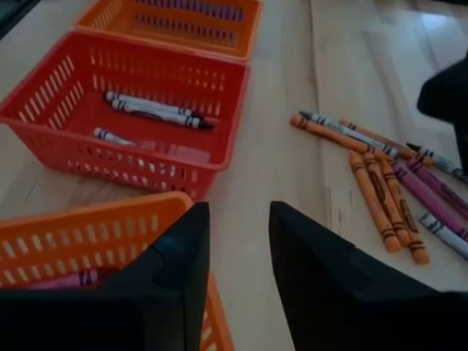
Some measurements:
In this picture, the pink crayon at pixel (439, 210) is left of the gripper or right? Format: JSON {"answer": "right"}
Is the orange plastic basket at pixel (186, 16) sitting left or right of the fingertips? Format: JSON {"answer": "left"}
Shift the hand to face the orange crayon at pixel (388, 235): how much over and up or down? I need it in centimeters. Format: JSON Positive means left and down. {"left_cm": -12.0, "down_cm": 8.5}
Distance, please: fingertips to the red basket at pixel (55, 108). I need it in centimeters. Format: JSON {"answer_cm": 21.6}
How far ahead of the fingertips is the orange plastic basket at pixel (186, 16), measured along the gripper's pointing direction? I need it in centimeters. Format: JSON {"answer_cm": 31.0}
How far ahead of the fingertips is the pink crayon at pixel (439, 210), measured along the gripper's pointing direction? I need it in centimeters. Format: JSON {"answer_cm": 14.2}
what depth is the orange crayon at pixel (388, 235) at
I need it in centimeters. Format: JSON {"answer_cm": 25.0}
